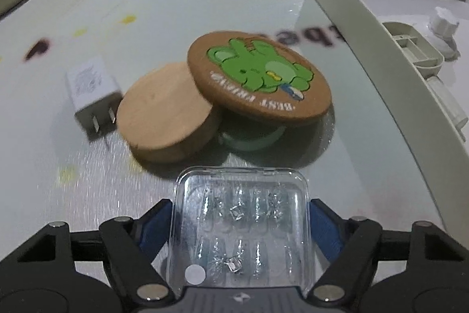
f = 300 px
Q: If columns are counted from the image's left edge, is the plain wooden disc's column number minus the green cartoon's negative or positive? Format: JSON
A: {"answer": "negative"}
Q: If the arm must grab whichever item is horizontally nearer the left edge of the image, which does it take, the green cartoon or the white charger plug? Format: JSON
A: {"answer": "the white charger plug"}
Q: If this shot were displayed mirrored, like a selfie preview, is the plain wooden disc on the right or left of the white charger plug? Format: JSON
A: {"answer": "left"}
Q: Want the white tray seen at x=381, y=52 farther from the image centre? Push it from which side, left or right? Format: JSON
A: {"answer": "left"}
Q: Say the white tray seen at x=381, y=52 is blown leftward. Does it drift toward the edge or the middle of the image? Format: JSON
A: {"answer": "the middle"}
